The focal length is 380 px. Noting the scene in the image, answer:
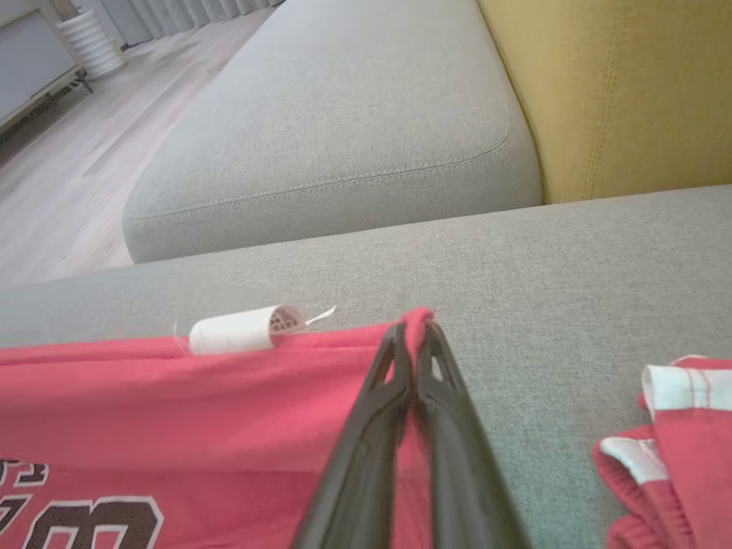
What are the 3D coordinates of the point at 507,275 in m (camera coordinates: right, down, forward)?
(0.089, 0.000, 0.228)

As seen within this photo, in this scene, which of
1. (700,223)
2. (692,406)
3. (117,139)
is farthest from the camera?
(117,139)

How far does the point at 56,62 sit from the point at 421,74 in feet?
9.45

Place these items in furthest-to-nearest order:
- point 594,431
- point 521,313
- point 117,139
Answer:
point 117,139 → point 521,313 → point 594,431

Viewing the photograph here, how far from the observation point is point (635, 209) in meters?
0.26

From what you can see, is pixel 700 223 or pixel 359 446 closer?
pixel 359 446

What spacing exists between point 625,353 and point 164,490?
233 mm

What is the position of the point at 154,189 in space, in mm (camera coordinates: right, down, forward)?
(-274, -110, 529)

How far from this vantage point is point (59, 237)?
133.7 cm

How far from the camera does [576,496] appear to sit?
13.2cm

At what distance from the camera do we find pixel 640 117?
0.979ft

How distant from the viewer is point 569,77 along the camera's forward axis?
1.103ft

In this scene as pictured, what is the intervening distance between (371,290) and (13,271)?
1504 mm

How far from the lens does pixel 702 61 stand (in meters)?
0.26

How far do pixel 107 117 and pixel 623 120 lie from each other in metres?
2.51

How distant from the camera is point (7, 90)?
2147 millimetres

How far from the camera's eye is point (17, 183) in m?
1.84

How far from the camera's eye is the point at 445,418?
69 millimetres

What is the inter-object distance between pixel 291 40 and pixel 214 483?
0.80 m

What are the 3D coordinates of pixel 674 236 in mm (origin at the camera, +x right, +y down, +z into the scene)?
(198, -25, 220)

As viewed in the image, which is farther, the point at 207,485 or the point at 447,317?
the point at 447,317

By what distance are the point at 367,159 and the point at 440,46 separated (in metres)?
0.29

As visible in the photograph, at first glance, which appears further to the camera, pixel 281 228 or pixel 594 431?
pixel 281 228
